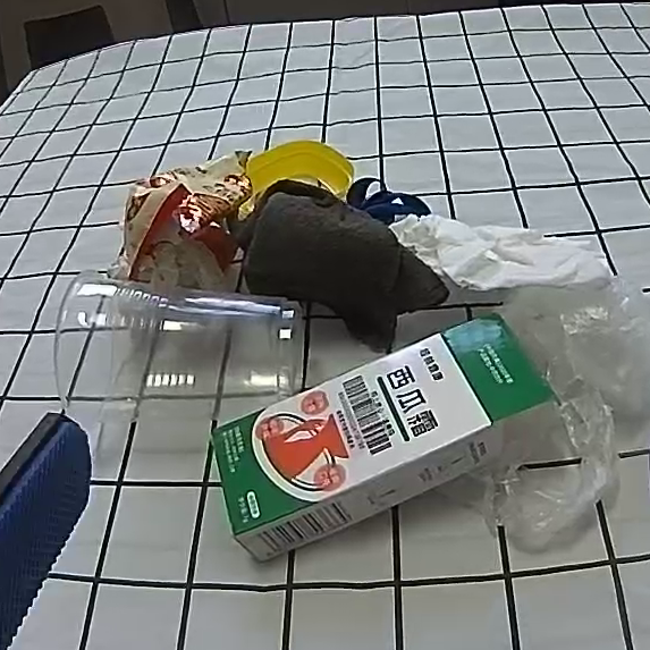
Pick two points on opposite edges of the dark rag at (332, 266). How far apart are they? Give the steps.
Physical size ≈ 7.9 cm
Endpoints: (249, 218), (409, 311)
Size in pixels = √((409 - 249)² + (311 - 218)²) = 185 px
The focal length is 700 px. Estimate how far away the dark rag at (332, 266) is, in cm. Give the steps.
Depth = focal length × physical size / size in pixels = 700 × 7.9 / 185 = 29.9 cm
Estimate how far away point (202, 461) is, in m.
0.275
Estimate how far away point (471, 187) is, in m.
0.409
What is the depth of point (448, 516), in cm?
24.5
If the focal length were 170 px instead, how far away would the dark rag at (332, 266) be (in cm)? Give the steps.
Depth = focal length × physical size / size in pixels = 170 × 7.9 / 185 = 7.3 cm
